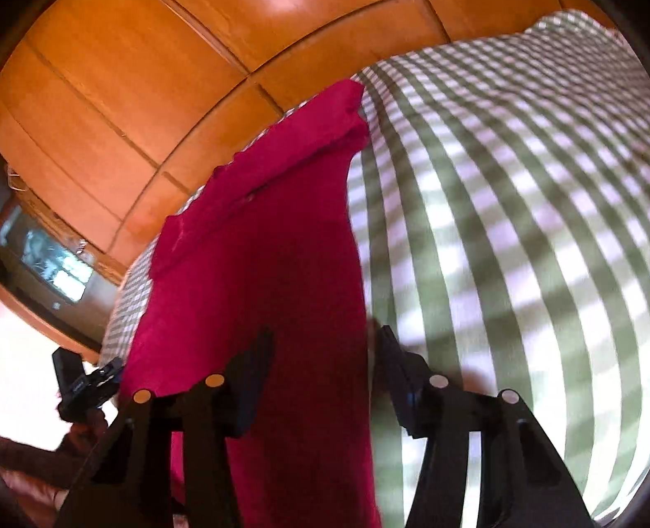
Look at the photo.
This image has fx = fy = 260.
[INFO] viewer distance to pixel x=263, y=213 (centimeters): 25.2
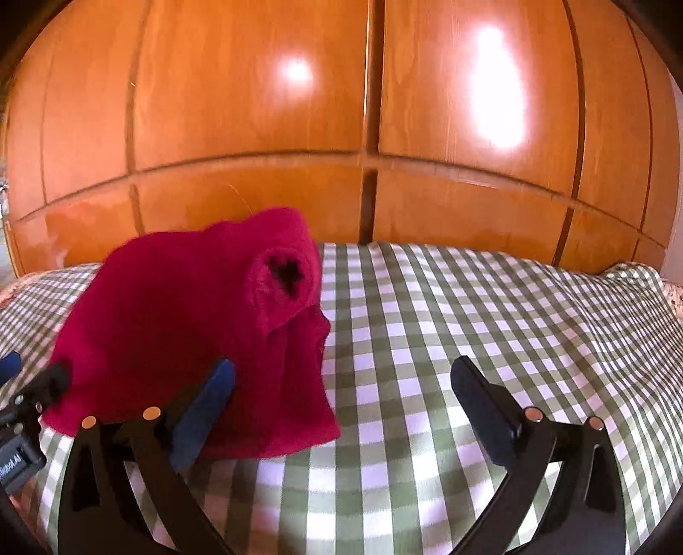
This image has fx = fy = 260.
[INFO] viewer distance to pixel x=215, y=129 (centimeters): 27.4
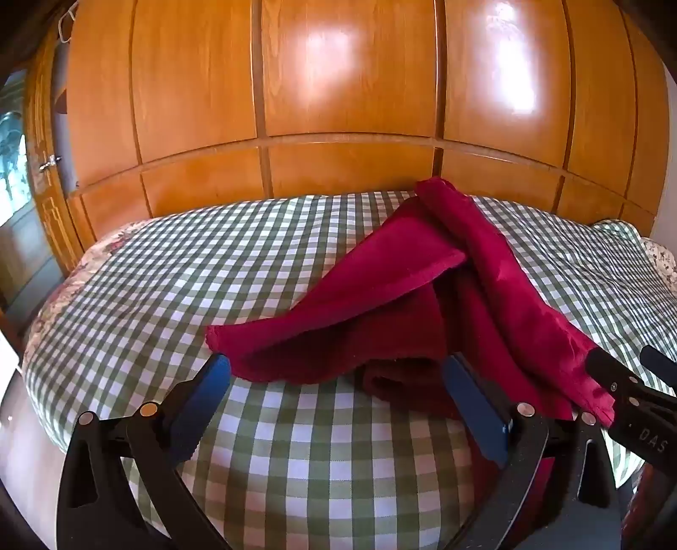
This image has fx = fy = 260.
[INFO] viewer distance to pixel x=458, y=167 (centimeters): 50.1
